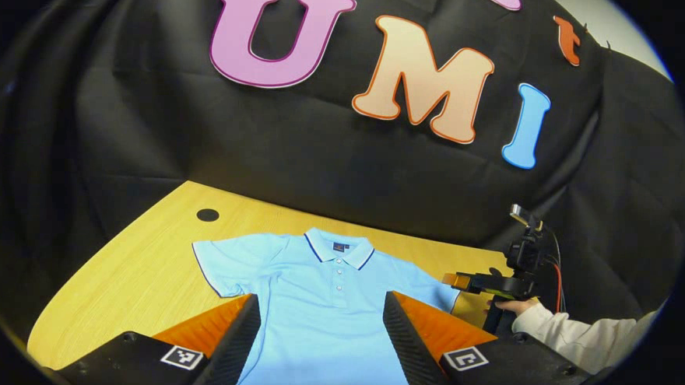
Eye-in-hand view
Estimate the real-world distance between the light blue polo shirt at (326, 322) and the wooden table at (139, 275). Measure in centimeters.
Around 32.1 centimeters

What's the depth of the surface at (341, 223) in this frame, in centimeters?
Around 64.3 centimeters

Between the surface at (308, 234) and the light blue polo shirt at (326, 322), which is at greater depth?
The surface at (308, 234)

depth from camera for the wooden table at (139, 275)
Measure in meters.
Around 0.285 meters

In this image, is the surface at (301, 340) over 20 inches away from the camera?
No

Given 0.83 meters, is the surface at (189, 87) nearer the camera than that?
Yes

